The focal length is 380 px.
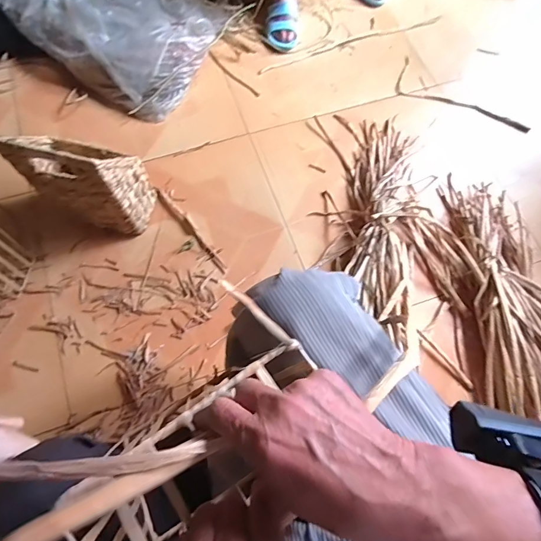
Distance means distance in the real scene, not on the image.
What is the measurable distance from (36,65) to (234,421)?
4.170 feet

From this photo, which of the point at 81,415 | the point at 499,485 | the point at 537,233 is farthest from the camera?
the point at 537,233

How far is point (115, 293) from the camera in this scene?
887mm

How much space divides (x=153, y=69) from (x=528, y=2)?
1.264 m

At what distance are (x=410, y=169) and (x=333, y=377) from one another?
933 mm

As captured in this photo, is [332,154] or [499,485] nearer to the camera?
[499,485]

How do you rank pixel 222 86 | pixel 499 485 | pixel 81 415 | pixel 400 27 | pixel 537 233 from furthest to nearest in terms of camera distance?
pixel 400 27 → pixel 222 86 → pixel 537 233 → pixel 81 415 → pixel 499 485

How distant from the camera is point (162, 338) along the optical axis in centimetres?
85.3

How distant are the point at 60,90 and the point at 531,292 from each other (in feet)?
4.338

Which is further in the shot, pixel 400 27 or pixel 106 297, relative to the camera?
pixel 400 27

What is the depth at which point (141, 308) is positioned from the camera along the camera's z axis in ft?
2.876

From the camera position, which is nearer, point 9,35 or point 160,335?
point 160,335

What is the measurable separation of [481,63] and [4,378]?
159.6 centimetres

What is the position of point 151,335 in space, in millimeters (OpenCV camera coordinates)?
(-272, 150, 855)

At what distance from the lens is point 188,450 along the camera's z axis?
25.4cm

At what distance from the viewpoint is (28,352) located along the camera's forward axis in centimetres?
82.0

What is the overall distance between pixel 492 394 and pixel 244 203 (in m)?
0.717

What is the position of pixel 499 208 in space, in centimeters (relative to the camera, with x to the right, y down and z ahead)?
(57.0, -15.2, 99.1)

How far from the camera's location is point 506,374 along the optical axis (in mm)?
831

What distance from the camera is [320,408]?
0.802ft

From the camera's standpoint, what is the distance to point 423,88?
1182mm

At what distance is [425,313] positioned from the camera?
90.5cm

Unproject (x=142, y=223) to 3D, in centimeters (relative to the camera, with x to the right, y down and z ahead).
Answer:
(-31.0, -11.1, 91.4)
